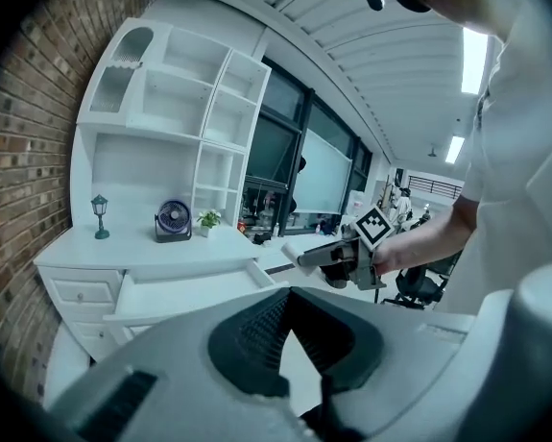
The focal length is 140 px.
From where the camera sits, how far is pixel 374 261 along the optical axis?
0.239 m

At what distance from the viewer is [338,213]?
296.0 cm

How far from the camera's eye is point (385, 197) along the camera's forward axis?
6.711ft

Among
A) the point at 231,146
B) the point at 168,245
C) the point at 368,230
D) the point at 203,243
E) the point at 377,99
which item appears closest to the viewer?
the point at 368,230

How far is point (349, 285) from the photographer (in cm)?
176.0

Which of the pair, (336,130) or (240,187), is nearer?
(240,187)

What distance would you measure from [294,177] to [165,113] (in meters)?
1.541

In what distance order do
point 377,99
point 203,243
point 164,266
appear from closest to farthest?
1. point 164,266
2. point 203,243
3. point 377,99

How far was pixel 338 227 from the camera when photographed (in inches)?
110.60

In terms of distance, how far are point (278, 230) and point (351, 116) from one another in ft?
7.798

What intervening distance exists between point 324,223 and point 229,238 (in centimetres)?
232.3

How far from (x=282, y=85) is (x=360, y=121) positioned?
1.630 meters

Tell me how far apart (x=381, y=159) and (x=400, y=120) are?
1.351 m

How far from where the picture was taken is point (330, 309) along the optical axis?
7.3 cm

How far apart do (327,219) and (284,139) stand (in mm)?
1870

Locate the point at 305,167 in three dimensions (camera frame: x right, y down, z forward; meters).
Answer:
(0.442, -0.803, 2.066)

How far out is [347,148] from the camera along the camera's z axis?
260.8 cm

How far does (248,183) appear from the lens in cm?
157.2

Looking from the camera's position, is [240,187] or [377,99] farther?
[377,99]

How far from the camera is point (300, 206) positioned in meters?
2.234

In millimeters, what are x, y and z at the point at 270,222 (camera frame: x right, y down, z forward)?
(-83, 21, 2062)

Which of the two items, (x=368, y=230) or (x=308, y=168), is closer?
(x=368, y=230)

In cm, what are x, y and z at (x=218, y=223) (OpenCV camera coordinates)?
(-31.6, 1.4, 76.9)
